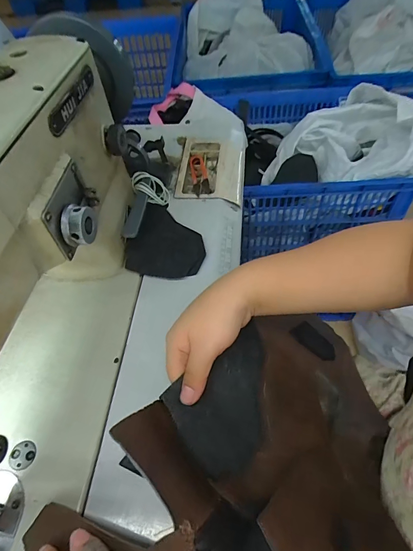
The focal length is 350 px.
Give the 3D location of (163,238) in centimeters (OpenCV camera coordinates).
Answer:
(-6.0, -5.2, 48.6)

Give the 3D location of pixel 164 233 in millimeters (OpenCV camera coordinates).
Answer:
(-59, -60, 492)

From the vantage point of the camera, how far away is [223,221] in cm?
51.1

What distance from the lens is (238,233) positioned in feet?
1.684

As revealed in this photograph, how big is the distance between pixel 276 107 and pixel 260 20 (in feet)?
2.713

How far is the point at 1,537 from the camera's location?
0.299 metres

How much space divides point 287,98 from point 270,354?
801 mm

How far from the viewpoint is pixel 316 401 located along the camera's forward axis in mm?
356

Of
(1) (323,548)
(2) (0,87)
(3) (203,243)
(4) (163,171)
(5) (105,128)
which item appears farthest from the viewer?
(4) (163,171)

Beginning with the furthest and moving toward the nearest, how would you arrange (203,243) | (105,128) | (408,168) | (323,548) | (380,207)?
(380,207)
(408,168)
(203,243)
(105,128)
(323,548)

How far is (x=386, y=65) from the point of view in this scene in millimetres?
1274

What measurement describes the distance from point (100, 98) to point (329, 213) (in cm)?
57.6

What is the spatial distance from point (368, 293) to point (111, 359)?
278 millimetres

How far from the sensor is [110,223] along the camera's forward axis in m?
0.425

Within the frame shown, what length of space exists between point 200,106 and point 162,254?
46.4cm

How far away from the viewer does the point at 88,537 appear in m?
0.253

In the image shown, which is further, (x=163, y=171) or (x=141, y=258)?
(x=163, y=171)

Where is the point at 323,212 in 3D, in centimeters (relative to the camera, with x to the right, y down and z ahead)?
(26.9, -14.4, 80.0)

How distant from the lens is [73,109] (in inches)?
13.17

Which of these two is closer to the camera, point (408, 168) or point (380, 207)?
point (408, 168)

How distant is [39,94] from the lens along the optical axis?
29.3 centimetres

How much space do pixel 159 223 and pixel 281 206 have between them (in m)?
0.386

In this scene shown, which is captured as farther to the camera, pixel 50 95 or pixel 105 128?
pixel 105 128
